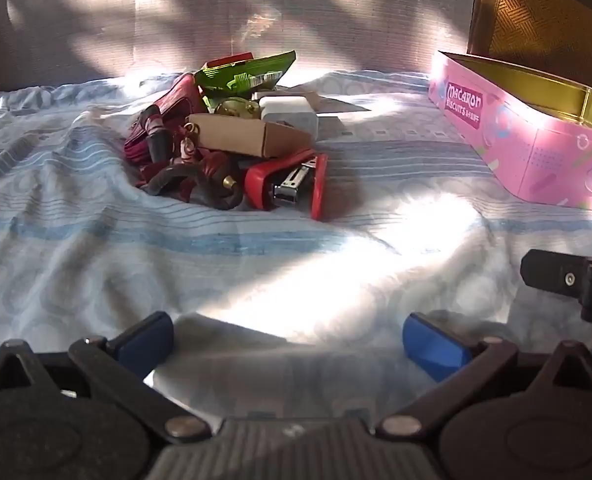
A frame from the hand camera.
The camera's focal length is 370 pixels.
> Which would the camera see as farther away: the surface at (452, 64) or the surface at (31, 280)?
The surface at (452, 64) is the farther one.
> Which would the camera see as farther away: the surface at (231, 342) or the surface at (164, 263)?
The surface at (164, 263) is the farther one.
> Which would the camera see as farther away: the surface at (298, 321) or the surface at (20, 419)?
The surface at (298, 321) is the farther one.
> Please tell me the depth of the surface at (578, 142) as seen from the camera. (Unit: inches)
The camera is 8.3 inches from the surface at (578, 142).
> Say how far the surface at (164, 263) is from the surface at (231, 342). (Unit: inches)
About 2.4 inches.
